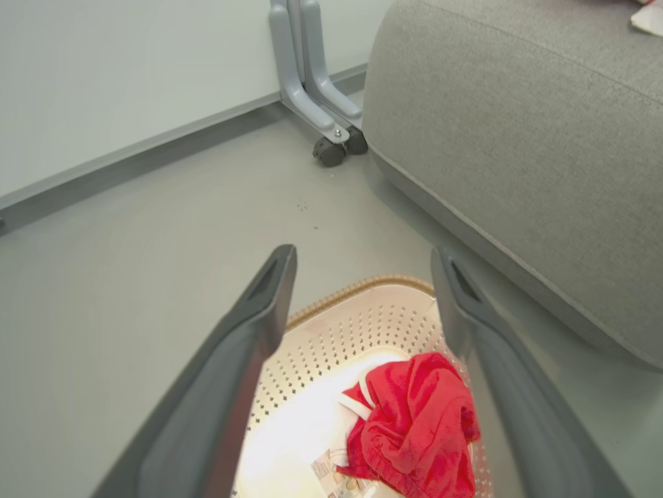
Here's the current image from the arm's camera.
**Question:** Need depth of the basket seen at (353, 326) from the camera. In mm, please. Format: JSON
**Answer:** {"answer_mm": 395}

**Question:** Work out how far the point at (649, 28) is from the basket seen at (353, 326). In mm, please. Format: JSON
**Answer:** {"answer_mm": 406}

**Question:** Now determine: the point at (418, 164) or the point at (583, 45), which is farther from the camera? Format: JSON
**Answer:** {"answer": "point at (418, 164)"}

**Question:** camera to the point at (134, 164) distance pls
In mm, please. Format: JSON
**Answer:** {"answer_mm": 698}

**Question:** Depth ordering question: the point at (525, 113) in front of the point at (275, 407) relative to the camera? Format: JSON
**Answer:** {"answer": true}

